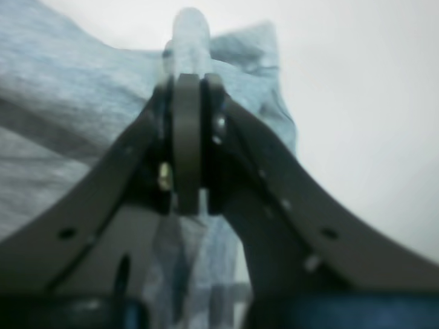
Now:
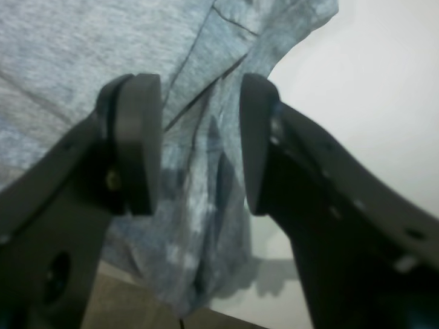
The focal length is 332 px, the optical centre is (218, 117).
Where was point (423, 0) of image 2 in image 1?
[363, 145]
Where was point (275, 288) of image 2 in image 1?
out of view
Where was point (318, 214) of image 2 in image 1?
on the gripper
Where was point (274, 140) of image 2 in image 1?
on the gripper
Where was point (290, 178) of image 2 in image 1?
on the gripper
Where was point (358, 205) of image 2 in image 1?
on the gripper
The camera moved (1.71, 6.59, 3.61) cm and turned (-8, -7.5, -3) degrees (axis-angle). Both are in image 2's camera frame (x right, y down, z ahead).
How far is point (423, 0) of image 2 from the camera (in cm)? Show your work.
Same point in image 1: (363, 145)
Lens distortion: small
Without the rotation = (363, 145) rotated by (8, 7.5, 3) degrees = (417, 108)
Disparity in y = 108 − 0 = 108 px
Pixels from centre = 108 − 117 = -9 px
Depth = (focal length × move down − pixels from centre × move ahead) / disparity = (332 × 6.59 − (-9) × 3.61) / 108 = (2187.88 − (-32.49)) / 108 = 2220.37 / 108 = 20.6 cm
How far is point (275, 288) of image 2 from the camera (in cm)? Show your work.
Same point in image 1: out of view, so can't triangulate
Depth ≈ 22.1 cm
